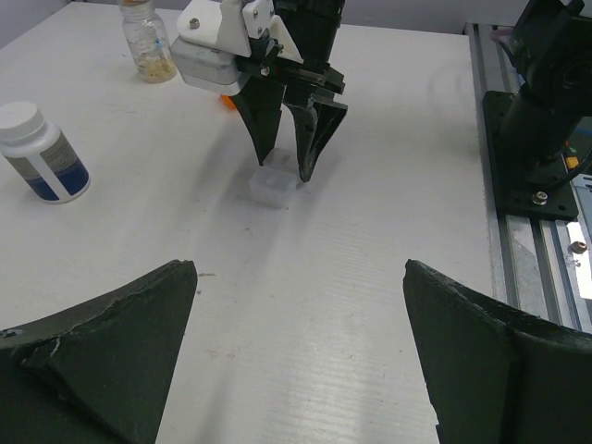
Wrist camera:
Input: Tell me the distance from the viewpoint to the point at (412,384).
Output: It's about 24.7 centimetres away.
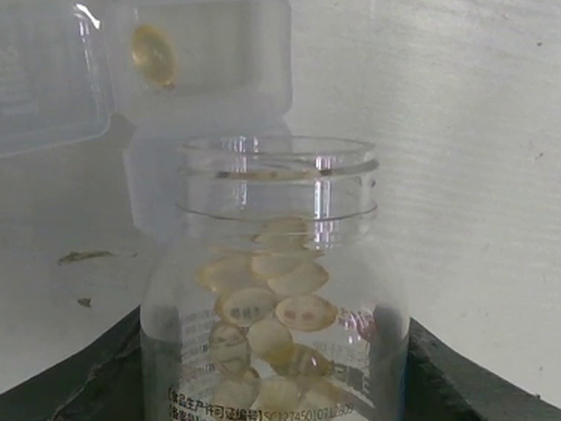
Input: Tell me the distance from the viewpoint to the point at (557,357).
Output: It's about 21.0 centimetres away.
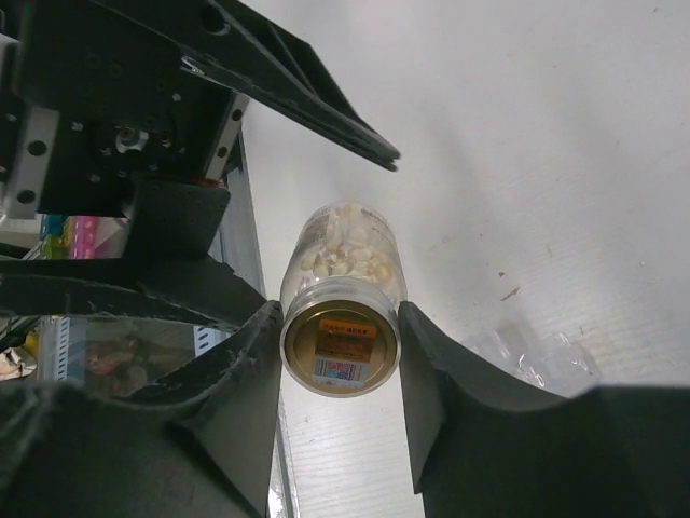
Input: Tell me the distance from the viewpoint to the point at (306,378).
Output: It's about 14.0 centimetres away.
